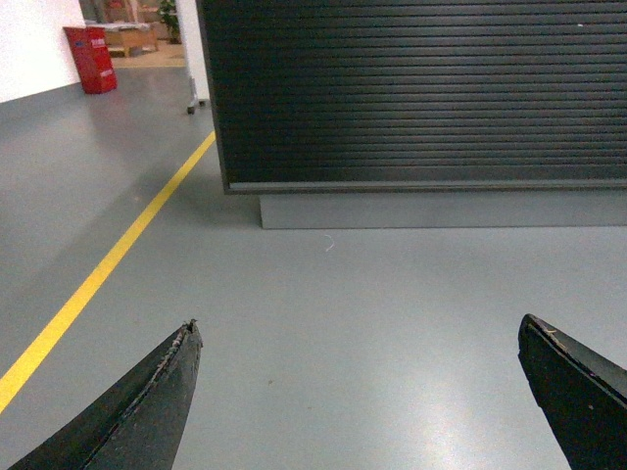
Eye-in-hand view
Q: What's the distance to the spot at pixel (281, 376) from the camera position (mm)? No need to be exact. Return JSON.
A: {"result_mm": 795}
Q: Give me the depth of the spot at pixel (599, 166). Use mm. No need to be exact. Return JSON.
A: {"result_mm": 1135}
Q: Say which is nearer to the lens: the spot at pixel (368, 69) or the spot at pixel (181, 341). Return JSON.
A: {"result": "spot at pixel (181, 341)"}
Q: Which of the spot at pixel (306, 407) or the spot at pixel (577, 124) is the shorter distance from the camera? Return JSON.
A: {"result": "spot at pixel (306, 407)"}
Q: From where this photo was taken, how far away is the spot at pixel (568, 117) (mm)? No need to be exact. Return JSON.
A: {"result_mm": 1068}
